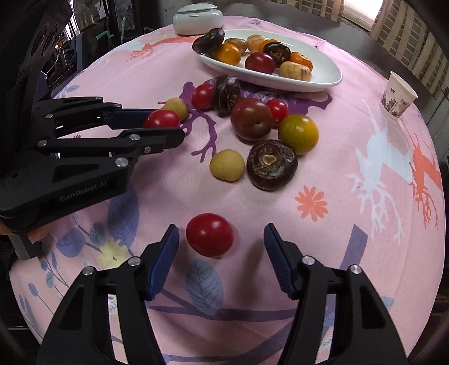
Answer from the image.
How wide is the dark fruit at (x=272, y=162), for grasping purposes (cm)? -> 4.0 centimeters
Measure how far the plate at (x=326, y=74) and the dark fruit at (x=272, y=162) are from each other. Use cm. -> 23.7 centimeters
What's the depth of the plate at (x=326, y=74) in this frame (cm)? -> 21.3 centimeters
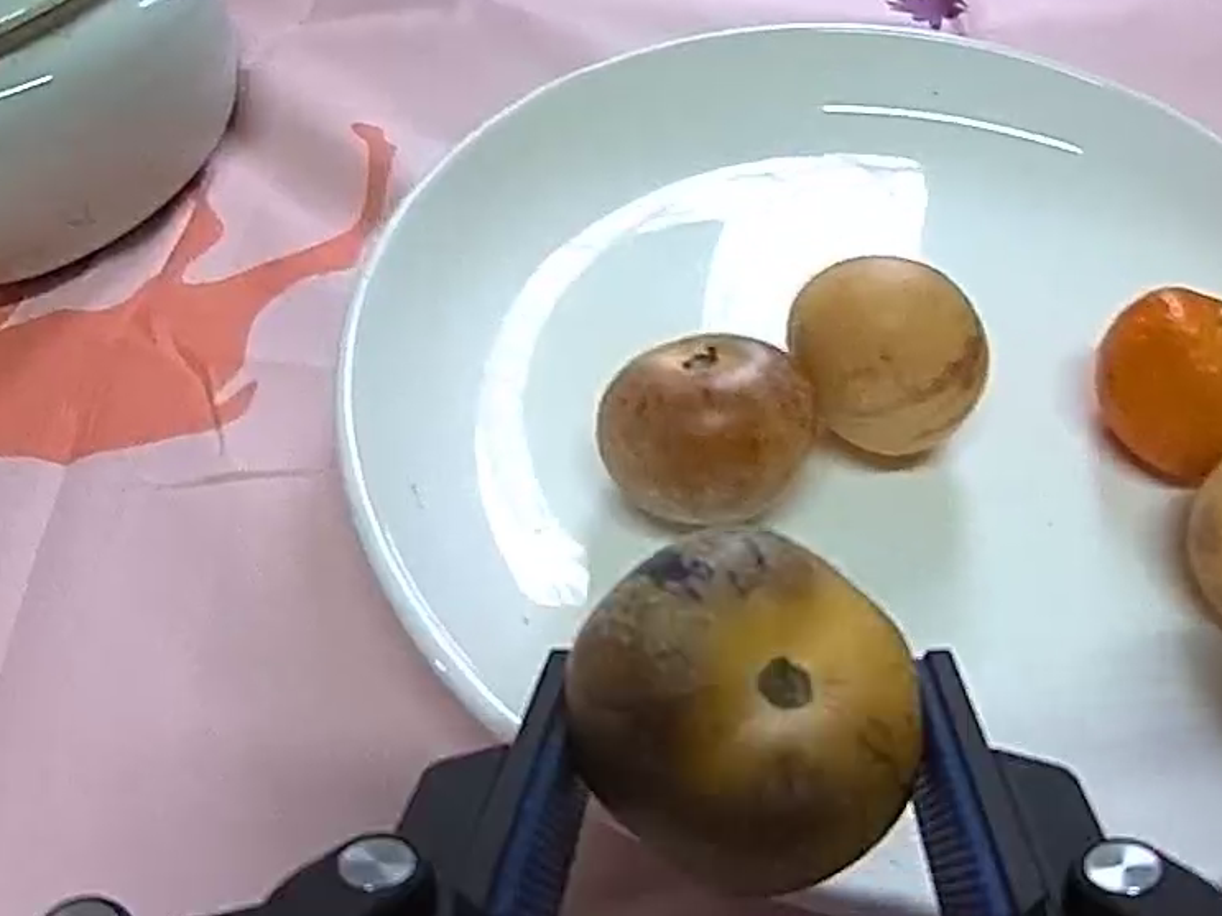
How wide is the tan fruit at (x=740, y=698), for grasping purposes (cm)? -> 3.9 centimeters
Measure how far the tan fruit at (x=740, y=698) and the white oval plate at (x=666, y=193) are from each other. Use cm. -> 18.8 centimeters
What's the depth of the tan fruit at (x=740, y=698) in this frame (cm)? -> 9.8 centimeters
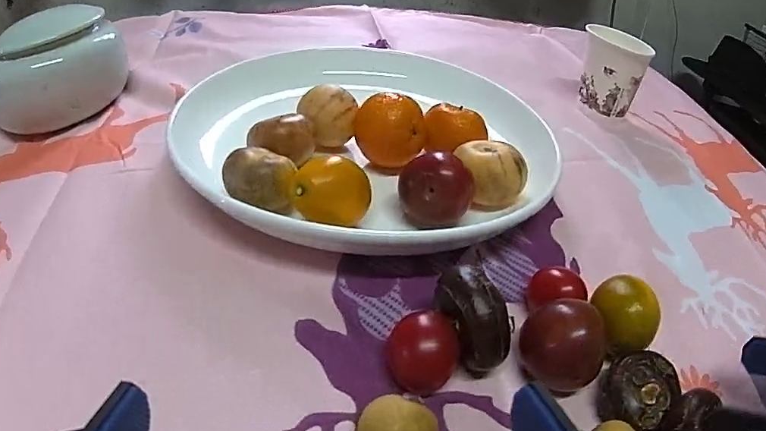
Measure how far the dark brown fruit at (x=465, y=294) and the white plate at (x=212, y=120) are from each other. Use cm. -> 21.9 centimeters
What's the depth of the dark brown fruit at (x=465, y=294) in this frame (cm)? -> 17.5 centimeters
